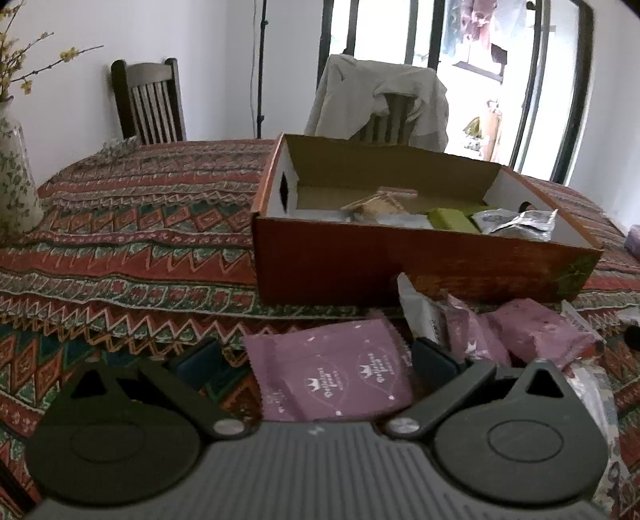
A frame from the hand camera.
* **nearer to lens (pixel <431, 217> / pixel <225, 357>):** pixel <225, 357>
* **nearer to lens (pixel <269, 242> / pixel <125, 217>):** pixel <269, 242>
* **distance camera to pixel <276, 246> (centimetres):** 18
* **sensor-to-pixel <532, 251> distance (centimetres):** 19
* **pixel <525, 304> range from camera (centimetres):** 18
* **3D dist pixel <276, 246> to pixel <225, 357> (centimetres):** 8
